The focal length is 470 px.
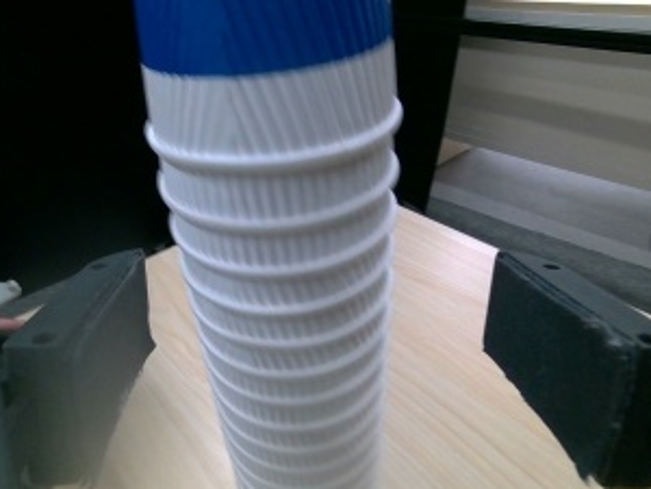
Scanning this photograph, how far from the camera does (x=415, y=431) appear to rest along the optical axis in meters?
0.379

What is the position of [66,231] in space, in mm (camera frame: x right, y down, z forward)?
(-572, -29, 984)

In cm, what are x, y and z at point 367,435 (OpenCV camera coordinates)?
(1.7, 7.7, 19.3)

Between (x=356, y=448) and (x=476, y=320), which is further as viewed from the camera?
(x=476, y=320)

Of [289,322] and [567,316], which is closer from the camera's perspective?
[567,316]

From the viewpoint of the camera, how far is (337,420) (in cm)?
17.4

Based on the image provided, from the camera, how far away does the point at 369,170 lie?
131 millimetres

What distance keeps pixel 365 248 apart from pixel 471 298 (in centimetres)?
39.4

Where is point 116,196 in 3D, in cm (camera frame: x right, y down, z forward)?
(-47.3, -10.8, 102.2)

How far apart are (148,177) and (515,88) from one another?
122.6 centimetres

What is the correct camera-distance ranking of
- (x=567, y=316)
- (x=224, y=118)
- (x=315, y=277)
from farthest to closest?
(x=315, y=277)
(x=224, y=118)
(x=567, y=316)

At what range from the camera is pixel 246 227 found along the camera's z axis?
4.98 inches

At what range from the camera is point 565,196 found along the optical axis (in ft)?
6.112

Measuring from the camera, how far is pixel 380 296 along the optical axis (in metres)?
0.162

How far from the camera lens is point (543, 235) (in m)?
1.820

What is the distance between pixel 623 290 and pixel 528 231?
0.407 meters

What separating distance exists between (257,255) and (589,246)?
72.57 inches

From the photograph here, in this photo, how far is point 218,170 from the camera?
0.118m

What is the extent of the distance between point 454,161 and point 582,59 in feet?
2.752

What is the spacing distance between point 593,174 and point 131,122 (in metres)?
1.377

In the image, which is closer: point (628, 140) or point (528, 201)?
point (628, 140)

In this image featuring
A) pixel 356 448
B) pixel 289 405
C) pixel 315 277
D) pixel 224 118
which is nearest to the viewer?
pixel 224 118

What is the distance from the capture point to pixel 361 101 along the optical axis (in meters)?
0.120
